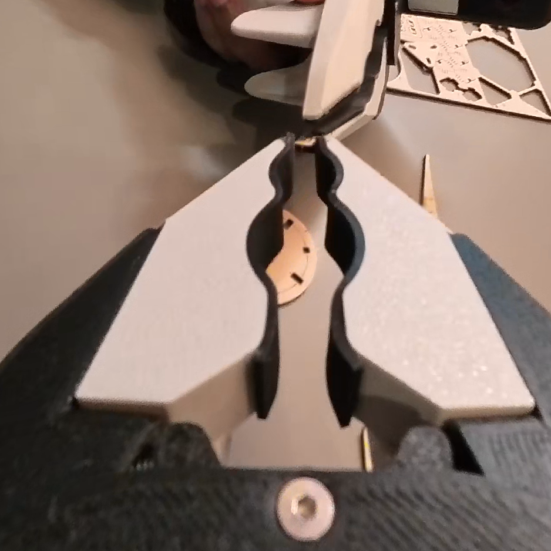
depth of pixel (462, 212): 271 millimetres
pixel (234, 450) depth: 194 millimetres
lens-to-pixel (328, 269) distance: 234 millimetres
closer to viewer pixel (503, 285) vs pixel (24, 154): pixel (503, 285)
